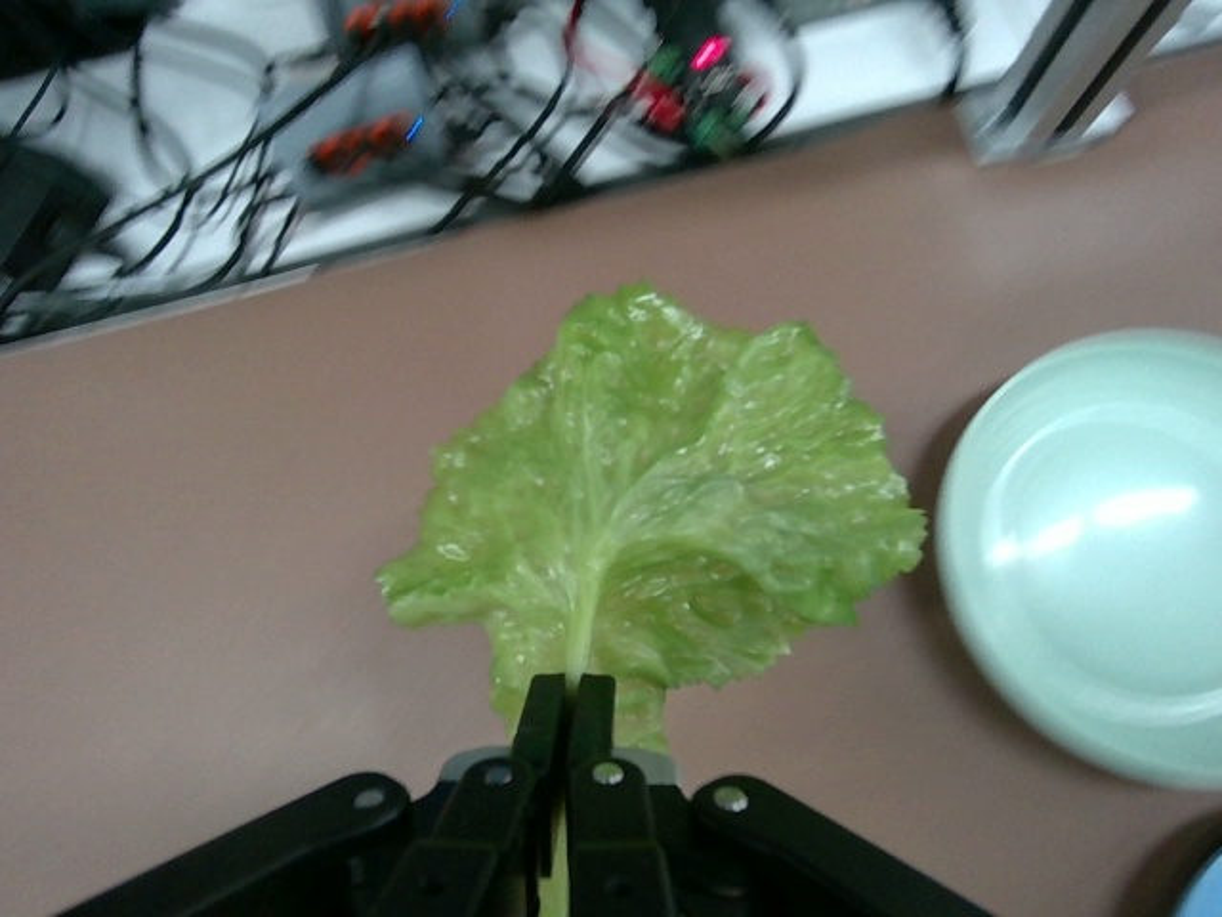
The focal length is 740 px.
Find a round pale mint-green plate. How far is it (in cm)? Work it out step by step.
Location: (1079, 501)
Edges: (1078, 342), (1078, 753)
Size in pixels = 753 - 342 = 411 px
Real size ~ 18.6 cm
Distance = focal length * real size / size in pixels = 740 * 18.6 / 411 = 33.5 cm
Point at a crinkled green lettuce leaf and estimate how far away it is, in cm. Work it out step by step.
Location: (676, 497)
Edges: (493, 695), (827, 352)
Size in pixels = sqrt((827 - 493)**2 + (695 - 352)**2) = 479 px
Real size ~ 12.0 cm
Distance = focal length * real size / size in pixels = 740 * 12.0 / 479 = 18.5 cm
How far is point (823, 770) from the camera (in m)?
0.337
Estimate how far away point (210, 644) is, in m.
0.370
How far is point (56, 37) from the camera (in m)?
0.449
